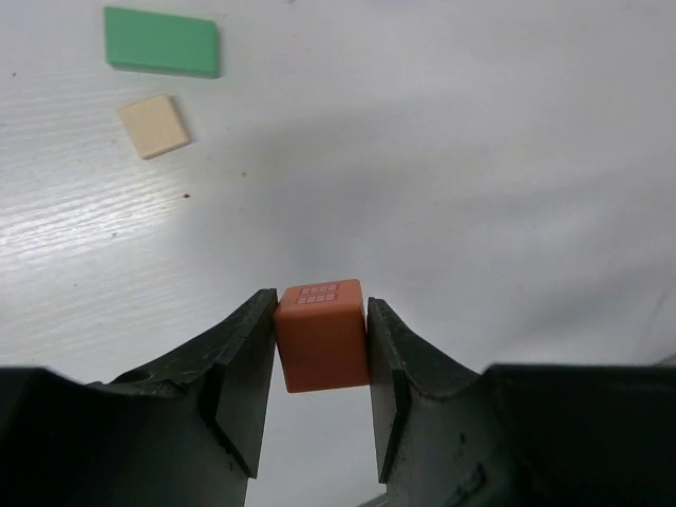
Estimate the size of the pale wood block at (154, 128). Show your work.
Real size ≈ 3.0 cm
Endpoints: (142, 101), (165, 151)
Size in the image = √((165 - 142)² + (151 - 101)²) = 55 px
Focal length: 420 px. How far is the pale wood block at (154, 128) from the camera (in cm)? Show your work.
Distance from the camera = focal length · real size / size in the image = 420 · 3.0 / 55 = 22.9 cm
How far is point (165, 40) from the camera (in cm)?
23.2
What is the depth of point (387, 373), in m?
0.086
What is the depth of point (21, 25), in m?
0.223
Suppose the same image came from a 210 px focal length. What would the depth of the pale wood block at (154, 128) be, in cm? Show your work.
Distance from the camera = focal length · real size / size in the image = 210 · 3.0 / 55 = 11.5 cm
